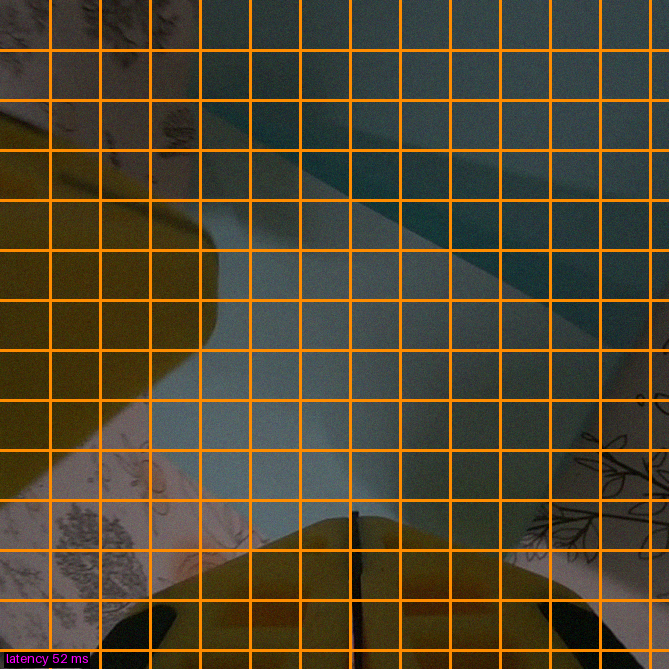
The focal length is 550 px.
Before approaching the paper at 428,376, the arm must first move 1.4 cm to the right and 2.2 cm up.
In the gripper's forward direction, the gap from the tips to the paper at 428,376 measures 1.9 cm.
